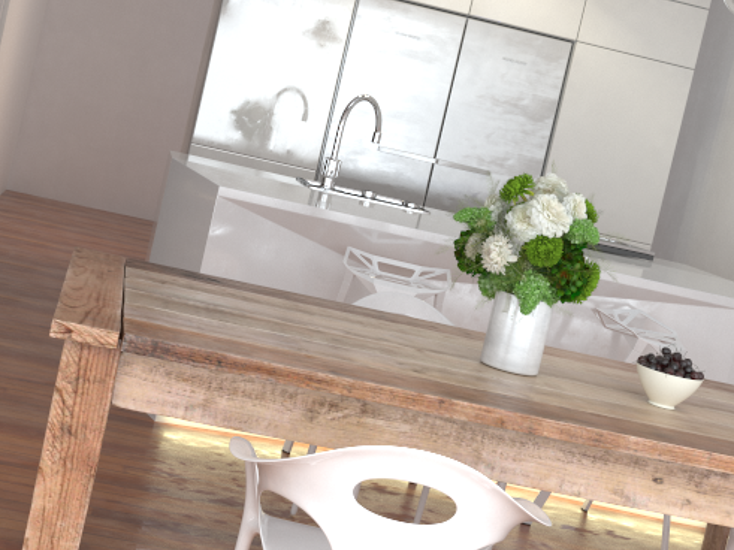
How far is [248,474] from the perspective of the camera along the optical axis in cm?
258

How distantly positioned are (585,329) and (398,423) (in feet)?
8.06

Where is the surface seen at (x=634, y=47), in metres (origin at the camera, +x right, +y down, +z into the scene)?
(1.34, -1.15, 6.68)

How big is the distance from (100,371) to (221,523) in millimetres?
1496

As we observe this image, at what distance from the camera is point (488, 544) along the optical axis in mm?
2266

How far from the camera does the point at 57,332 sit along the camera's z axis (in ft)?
7.66

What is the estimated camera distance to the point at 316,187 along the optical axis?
16.7ft

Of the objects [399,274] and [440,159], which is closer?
[399,274]

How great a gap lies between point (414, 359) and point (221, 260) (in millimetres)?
1869

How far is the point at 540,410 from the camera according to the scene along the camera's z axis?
8.47ft

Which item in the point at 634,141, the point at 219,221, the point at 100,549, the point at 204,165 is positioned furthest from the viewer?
the point at 634,141

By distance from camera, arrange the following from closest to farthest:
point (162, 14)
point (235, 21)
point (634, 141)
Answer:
point (235, 21) → point (634, 141) → point (162, 14)

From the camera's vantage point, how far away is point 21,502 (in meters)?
3.55

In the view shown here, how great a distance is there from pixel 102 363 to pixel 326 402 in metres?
0.42

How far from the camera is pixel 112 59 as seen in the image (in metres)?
10.7

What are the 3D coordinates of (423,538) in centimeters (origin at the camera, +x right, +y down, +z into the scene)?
(9, 43, 220)

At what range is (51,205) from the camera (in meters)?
10.4

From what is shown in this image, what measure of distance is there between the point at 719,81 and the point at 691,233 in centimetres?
82

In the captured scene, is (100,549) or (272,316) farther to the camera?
(100,549)

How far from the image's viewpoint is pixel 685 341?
193 inches

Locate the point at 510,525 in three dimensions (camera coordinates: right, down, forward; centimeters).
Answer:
(24, 42, 228)

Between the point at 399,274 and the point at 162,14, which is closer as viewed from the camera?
the point at 399,274

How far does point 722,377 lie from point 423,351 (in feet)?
7.61
